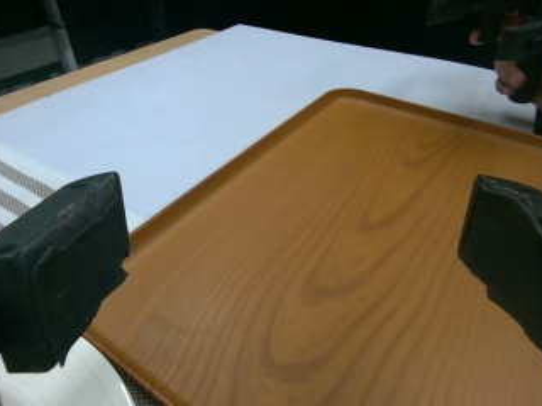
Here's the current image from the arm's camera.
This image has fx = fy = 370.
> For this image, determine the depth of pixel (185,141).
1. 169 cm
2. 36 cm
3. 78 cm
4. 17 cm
2. 36 cm
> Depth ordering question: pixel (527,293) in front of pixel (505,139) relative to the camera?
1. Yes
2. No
1. Yes
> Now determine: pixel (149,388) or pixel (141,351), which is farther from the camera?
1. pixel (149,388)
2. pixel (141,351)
2. pixel (141,351)
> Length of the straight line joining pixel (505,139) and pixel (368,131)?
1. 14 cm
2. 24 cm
1. 14 cm
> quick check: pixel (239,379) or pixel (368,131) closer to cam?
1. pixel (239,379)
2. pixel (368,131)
1. pixel (239,379)
